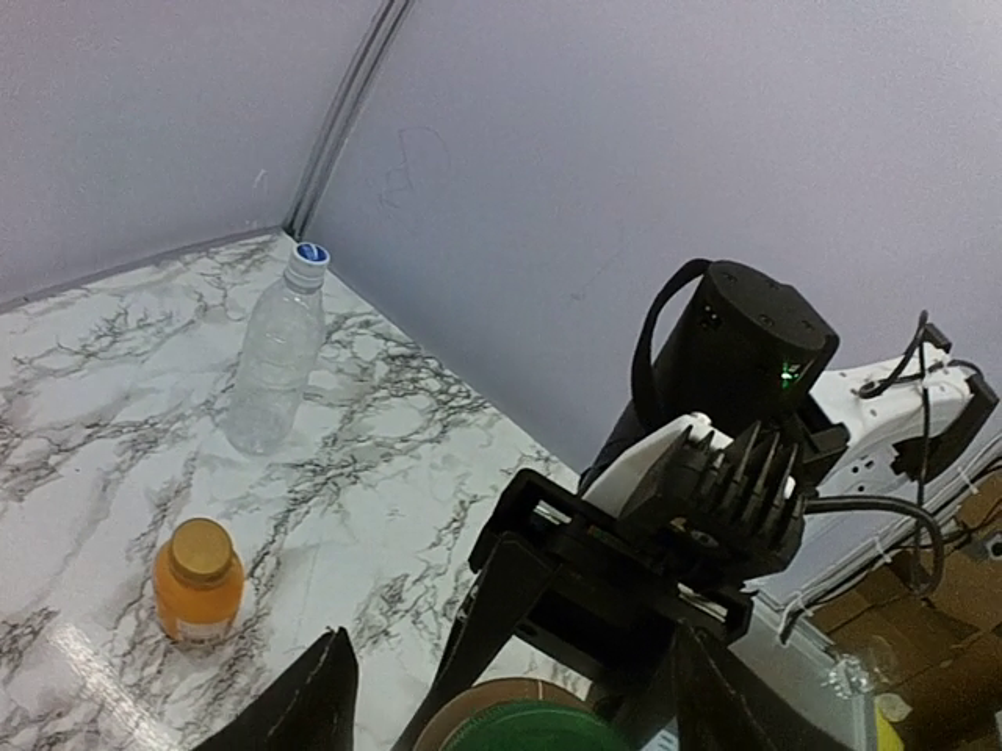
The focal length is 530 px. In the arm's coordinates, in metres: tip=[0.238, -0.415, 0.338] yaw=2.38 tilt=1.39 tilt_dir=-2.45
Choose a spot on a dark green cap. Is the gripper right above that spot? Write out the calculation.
Dark green cap: pixel (517, 726)
Going straight down, the gripper lands: below the picture
Offset right in the picture ≈ 0.001 m
Offset up in the picture ≈ -0.013 m (measured parallel to the ground, though from here the point appears above the landing spot)
Picture right, in the arm's axes = (cos(yaw), sin(yaw)) = (cos(2.38), sin(2.38)) = (-0.724, 0.690)
Picture up, in the arm's axes = (-sin(yaw), cos(yaw)) = (-0.690, -0.724)
Move = offset right * picture right + offset up * picture up = 0.001 * (-0.724, 0.690) + (-0.013) * (-0.690, -0.724) = (0.008, 0.010) m
Target = tip + move = (0.238, -0.415) + (0.008, 0.010) = (0.246, -0.405) m
Length of the move = sqrt(0.008^2 + 0.010^2) = 0.013 m
Lined up (within 0.02 m)? 0.013 < 0.02, so yes
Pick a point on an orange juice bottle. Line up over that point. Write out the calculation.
Orange juice bottle: pixel (196, 570)
Going straight down, the gripper lands: below the picture
Offset right in the picture ≈ -0.085 m
Offset up in the picture ≈ 0.097 m
Picture right, in the arm's axes = (cos(yaw), sin(yaw)) = (cos(2.38), sin(2.38)) = (-0.724, 0.690)
Picture up, in the arm's axes = (-sin(yaw), cos(yaw)) = (-0.690, -0.724)
Move = offset right * picture right + offset up * picture up = -0.085 * (-0.724, 0.690) + 0.097 * (-0.690, -0.724) = (-0.005, -0.129) m
Target = tip + move = (0.238, -0.415) + (-0.005, -0.129) = (0.233, -0.544) m
Length of the move = sqrt((-0.005)^2 + (-0.129)^2) = 0.129 m
Lined up before the move (within 0.02 m)? 0.129 >= 0.02, so no
